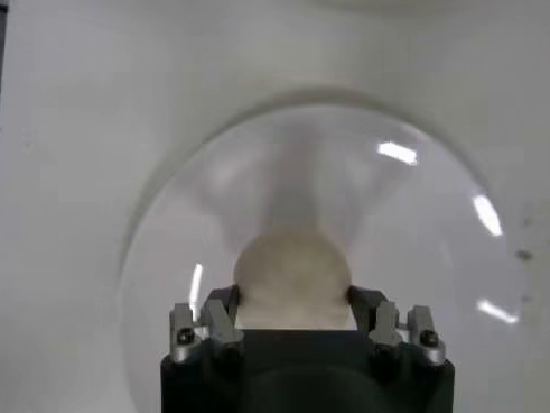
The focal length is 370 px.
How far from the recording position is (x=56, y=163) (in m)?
0.291

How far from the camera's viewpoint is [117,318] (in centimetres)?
27.8

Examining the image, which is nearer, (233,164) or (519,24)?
(233,164)

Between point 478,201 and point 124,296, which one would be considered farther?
point 478,201

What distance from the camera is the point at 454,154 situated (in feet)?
1.109

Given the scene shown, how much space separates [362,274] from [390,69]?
0.186 meters

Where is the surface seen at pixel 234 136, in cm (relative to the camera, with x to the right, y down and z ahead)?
(-3.2, -5.5, 28.9)

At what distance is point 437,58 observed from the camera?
336 millimetres

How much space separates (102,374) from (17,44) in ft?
0.888

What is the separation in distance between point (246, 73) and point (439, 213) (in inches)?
8.08

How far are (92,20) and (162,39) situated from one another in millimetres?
57

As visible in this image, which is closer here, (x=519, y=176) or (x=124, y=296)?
(x=124, y=296)

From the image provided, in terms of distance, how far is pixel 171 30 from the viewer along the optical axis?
0.305 meters

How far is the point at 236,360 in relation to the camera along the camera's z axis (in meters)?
0.143

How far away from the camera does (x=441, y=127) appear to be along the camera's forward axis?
33.6 cm

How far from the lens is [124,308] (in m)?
0.280

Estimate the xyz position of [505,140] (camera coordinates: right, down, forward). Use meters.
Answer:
(0.220, -0.062, 0.345)

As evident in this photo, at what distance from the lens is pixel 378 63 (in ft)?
1.077

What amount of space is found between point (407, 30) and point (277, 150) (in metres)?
0.169

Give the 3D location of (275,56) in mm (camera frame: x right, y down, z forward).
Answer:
(0, -129, 316)

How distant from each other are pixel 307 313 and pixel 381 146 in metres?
0.155
